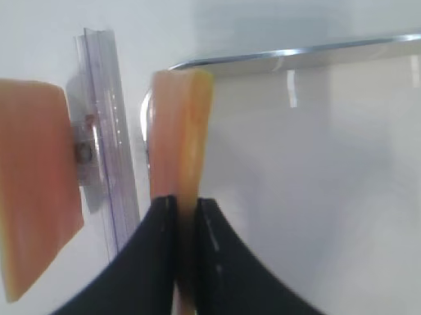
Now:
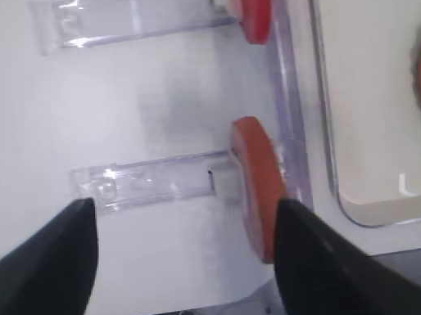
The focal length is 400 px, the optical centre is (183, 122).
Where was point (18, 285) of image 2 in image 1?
on the gripper
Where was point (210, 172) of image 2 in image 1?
out of view
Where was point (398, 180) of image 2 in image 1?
out of view
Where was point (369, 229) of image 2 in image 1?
out of view
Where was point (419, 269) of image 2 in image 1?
out of view
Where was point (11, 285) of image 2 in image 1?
on the gripper
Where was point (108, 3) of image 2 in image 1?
out of view
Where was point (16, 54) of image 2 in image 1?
out of view
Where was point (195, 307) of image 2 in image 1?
out of view
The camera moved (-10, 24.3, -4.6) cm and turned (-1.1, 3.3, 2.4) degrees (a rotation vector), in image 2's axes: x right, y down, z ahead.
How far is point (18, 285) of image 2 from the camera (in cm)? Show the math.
In image 1: it moves with the camera, so can't triangulate
Depth by eye: about 7.3 cm
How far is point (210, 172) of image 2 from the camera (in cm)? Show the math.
In image 1: out of view, so can't triangulate
Depth by eye: about 29.3 cm
